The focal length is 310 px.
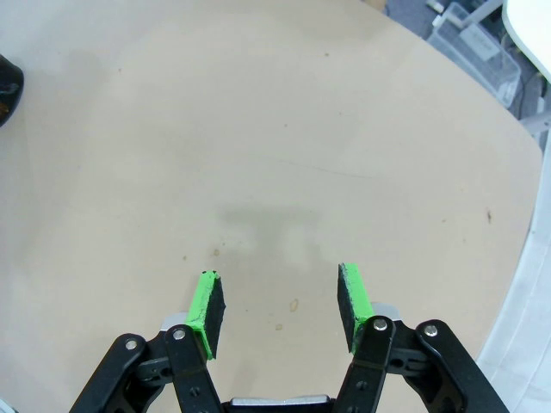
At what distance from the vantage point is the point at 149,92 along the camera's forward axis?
0.25 metres

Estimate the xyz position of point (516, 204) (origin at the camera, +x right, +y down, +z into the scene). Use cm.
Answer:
(27.9, -0.9, 28.8)

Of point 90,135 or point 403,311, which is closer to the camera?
point 90,135

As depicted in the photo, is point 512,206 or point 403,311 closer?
point 403,311

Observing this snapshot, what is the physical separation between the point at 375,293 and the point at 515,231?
0.644ft

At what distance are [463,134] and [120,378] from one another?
1.134 ft

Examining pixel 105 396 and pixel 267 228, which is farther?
pixel 267 228

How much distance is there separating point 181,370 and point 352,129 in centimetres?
24.0

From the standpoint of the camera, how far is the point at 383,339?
89mm

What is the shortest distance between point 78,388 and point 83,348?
0.05 metres

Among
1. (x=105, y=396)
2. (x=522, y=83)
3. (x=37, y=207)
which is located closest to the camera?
(x=105, y=396)

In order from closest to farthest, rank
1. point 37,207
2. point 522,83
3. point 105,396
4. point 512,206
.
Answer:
point 105,396 → point 37,207 → point 512,206 → point 522,83

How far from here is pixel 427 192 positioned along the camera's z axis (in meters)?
0.27

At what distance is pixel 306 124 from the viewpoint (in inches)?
10.32

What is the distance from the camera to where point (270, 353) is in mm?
248

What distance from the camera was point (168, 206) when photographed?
245 mm

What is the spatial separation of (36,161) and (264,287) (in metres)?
0.24

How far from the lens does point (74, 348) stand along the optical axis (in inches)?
8.95

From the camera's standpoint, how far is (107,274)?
9.29 inches

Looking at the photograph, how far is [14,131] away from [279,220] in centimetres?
28.5

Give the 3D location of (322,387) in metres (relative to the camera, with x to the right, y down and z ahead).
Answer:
(0.042, 0.160, 0.252)

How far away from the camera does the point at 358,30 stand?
0.27 meters

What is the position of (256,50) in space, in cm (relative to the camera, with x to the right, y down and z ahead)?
(-1.8, -14.9, 26.1)
